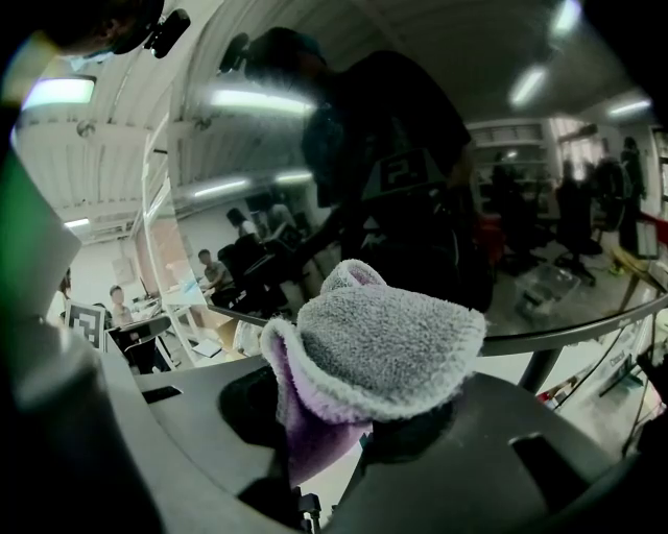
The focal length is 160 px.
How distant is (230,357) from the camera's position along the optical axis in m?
0.647

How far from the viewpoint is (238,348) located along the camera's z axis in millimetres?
380

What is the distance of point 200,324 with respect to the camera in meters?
1.710

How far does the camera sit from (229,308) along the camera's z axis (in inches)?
9.71

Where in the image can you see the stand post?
(538,365)

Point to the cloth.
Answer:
[381, 338]
